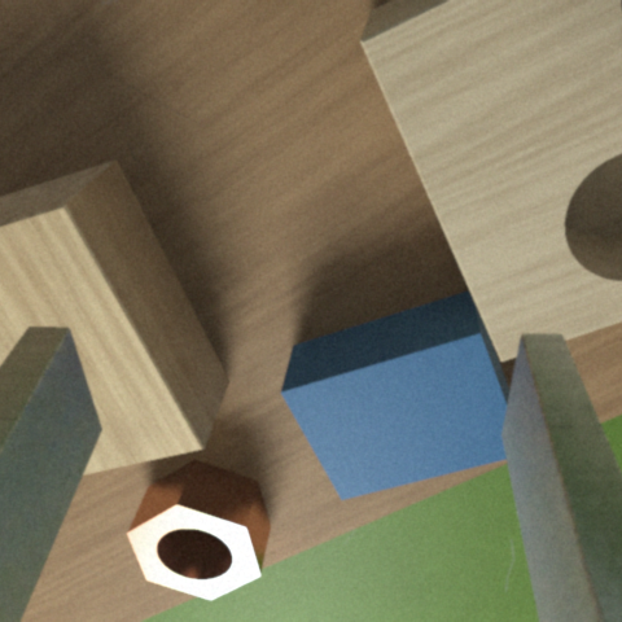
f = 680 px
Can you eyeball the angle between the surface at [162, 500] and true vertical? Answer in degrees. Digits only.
0

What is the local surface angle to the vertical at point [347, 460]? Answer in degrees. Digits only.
90

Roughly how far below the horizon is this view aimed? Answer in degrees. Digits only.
58

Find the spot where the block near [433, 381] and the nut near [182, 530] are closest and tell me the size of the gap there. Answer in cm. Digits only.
3.4

